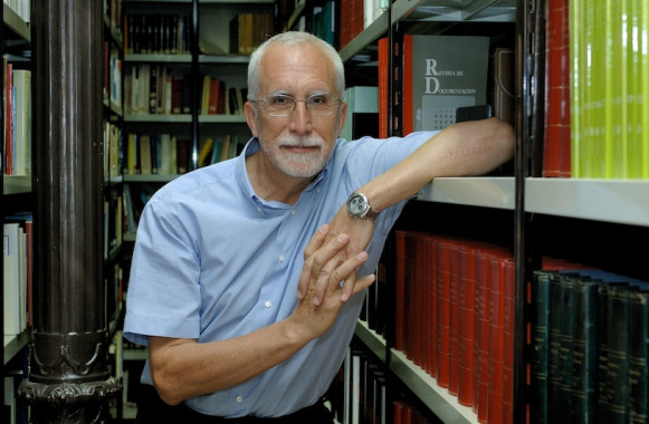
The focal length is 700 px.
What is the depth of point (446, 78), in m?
1.654
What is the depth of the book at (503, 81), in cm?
127.1
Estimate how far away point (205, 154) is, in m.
4.891
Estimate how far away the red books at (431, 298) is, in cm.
138.1
